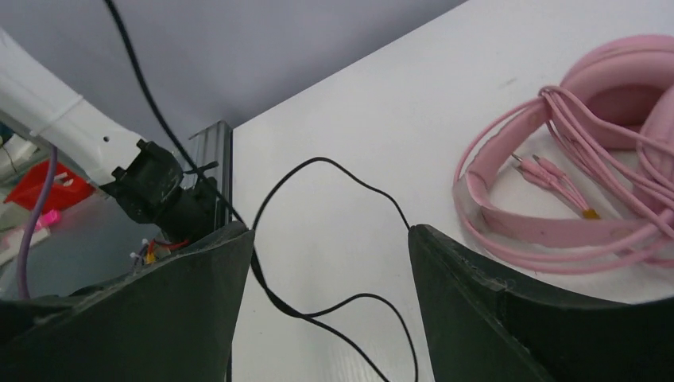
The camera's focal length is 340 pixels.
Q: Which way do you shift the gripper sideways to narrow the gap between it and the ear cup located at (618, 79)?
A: right
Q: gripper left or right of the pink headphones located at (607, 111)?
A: left
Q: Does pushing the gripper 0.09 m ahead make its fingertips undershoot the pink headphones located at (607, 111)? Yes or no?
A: yes
